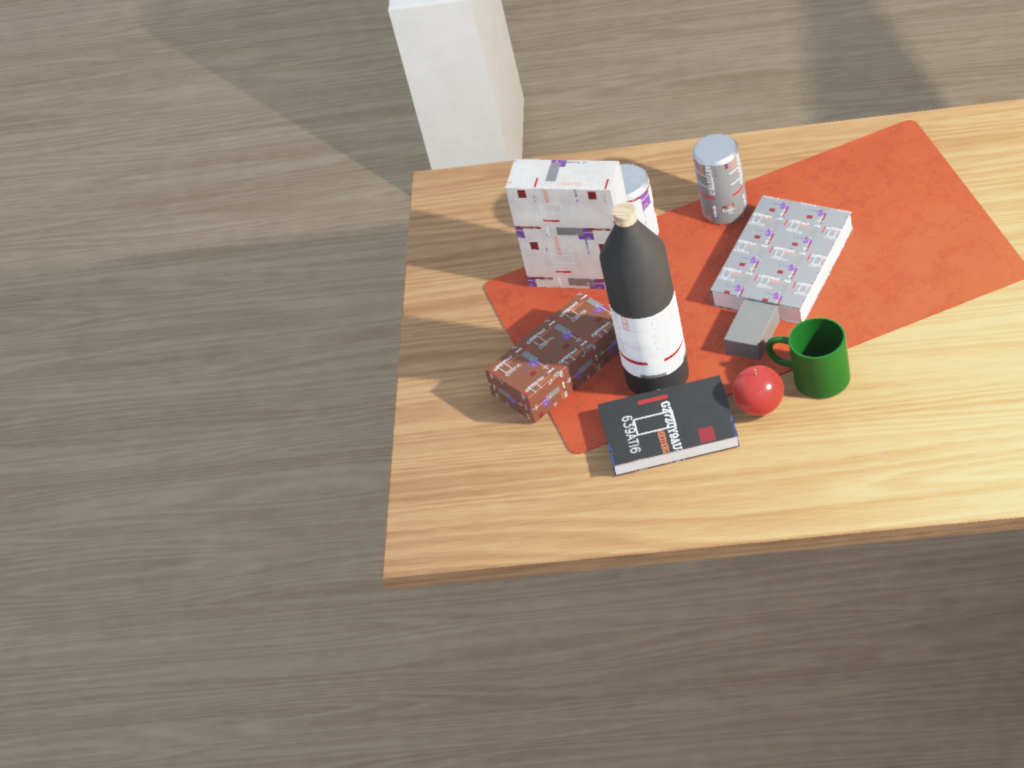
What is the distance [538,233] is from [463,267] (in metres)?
0.183

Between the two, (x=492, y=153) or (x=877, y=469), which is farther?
(x=492, y=153)

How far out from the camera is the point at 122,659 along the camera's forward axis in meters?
4.497

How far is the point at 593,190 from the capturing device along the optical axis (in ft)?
11.564

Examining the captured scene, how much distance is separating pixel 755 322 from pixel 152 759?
1429 mm

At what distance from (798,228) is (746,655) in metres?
0.915

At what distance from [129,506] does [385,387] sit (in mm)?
522

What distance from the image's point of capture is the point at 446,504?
11.305ft

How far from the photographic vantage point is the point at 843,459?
11.071 ft

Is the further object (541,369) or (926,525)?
(541,369)

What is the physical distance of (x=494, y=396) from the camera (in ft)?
11.684

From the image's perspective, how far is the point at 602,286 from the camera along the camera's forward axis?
3663 millimetres

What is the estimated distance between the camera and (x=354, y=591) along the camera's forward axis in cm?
450.8

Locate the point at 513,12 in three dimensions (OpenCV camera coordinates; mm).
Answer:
(3, -796, 5536)

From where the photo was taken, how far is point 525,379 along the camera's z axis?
11.487 ft

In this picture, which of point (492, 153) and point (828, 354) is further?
point (492, 153)

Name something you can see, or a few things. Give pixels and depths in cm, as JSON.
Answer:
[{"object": "box", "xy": [564, 218], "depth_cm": 357.8}]

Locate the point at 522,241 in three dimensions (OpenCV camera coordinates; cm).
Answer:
(1.5, -20.0, 363.1)
